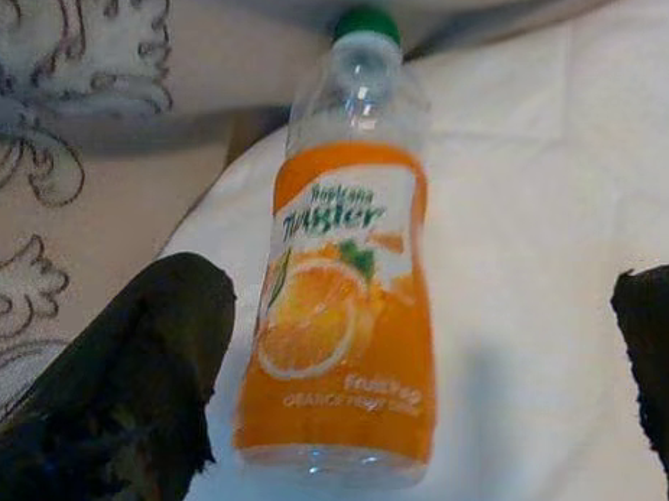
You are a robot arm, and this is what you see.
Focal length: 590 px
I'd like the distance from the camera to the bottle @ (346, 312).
17.3 cm
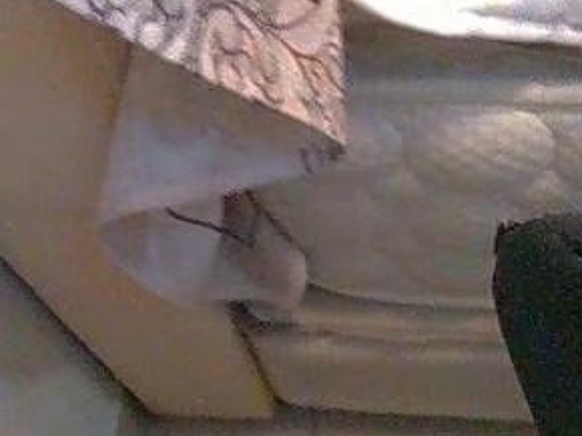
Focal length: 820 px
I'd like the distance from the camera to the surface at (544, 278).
9.7 cm
